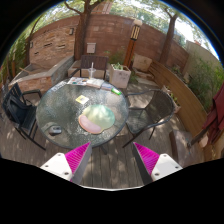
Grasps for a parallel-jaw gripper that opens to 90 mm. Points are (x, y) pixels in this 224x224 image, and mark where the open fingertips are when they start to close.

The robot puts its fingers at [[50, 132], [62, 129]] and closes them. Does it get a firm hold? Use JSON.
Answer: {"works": false, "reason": "finger_hits_object"}

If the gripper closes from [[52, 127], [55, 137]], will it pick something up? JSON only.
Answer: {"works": true}

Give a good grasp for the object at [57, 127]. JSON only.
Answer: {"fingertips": [[55, 125], [56, 137]]}

